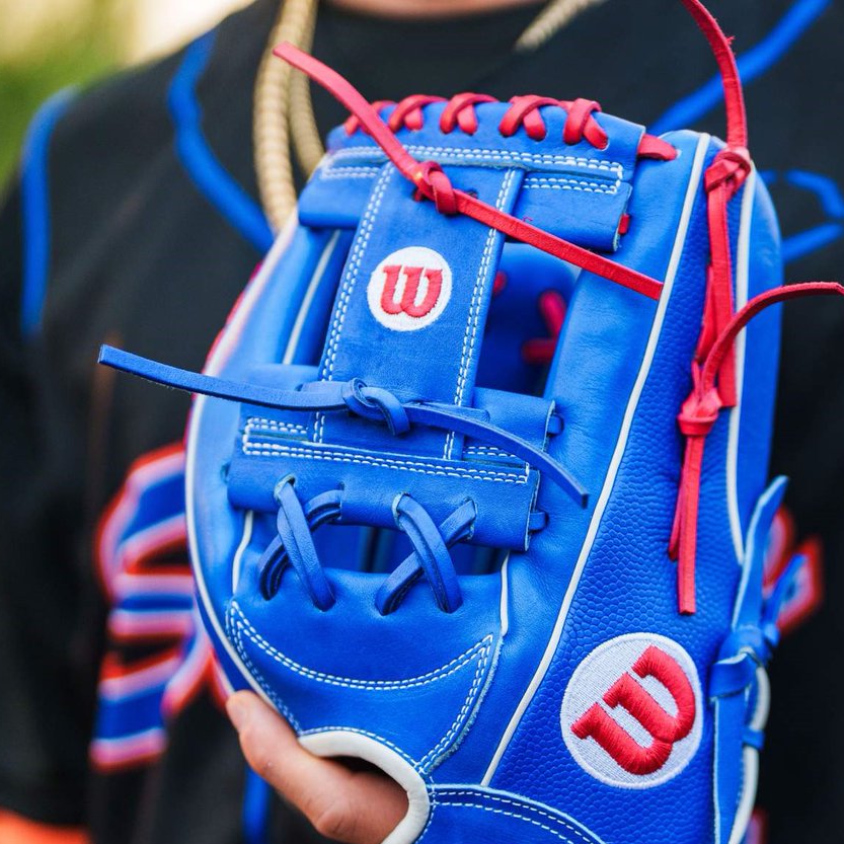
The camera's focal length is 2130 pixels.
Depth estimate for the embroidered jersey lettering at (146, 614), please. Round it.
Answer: approximately 77 cm
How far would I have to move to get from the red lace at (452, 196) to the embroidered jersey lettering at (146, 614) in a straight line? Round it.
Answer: approximately 23 cm
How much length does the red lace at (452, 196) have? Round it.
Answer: approximately 13 cm
